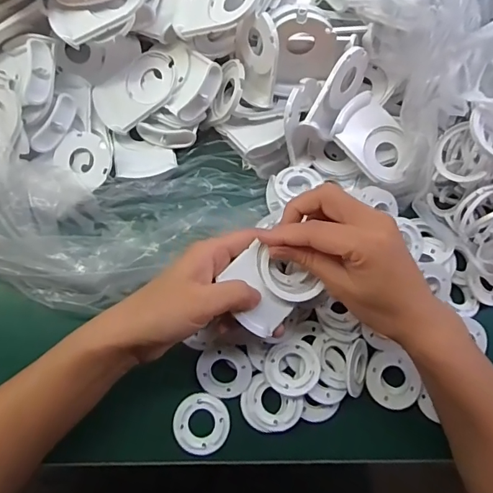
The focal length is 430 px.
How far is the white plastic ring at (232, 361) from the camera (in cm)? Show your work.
Endpoints: (196, 372), (252, 372)
Physical span: about 4.6 cm
Apparent span = 252 - 196 = 56 px
Depth = focal length * physical span / apparent span = 430 * 4.6 / 56 = 35.3 cm
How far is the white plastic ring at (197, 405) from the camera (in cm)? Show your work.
Endpoints: (201, 392), (201, 455)
Physical span: about 5.0 cm
Apparent span = 455 - 392 = 63 px
Depth = focal length * physical span / apparent span = 430 * 5.0 / 63 = 34.1 cm
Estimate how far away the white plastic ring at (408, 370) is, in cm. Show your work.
Endpoints: (393, 350), (393, 410)
Physical span: about 5.0 cm
Apparent span = 410 - 350 = 60 px
Depth = focal length * physical span / apparent span = 430 * 5.0 / 60 = 35.8 cm
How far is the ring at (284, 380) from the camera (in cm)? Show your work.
Endpoints: (292, 337), (292, 396)
Physical span: about 4.7 cm
Apparent span = 396 - 337 = 59 px
Depth = focal length * physical span / apparent span = 430 * 4.7 / 59 = 34.3 cm
